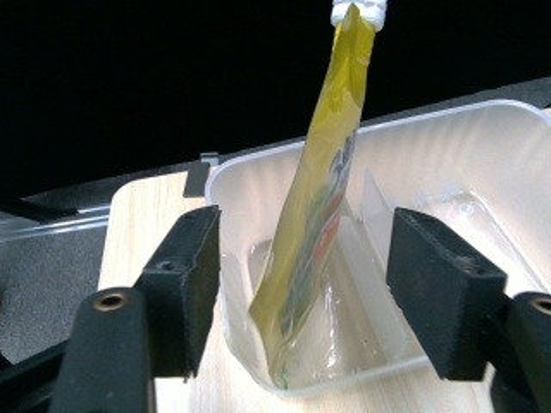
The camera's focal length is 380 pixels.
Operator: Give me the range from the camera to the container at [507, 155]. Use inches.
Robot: 11.3
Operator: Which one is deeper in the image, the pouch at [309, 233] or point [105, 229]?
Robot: point [105, 229]
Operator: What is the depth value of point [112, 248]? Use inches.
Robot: 13.2
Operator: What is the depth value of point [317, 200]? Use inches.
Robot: 5.6
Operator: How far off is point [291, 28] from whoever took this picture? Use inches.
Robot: 33.4
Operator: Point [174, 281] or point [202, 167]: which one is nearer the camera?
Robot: point [174, 281]
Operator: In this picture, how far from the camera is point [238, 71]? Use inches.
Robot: 35.4
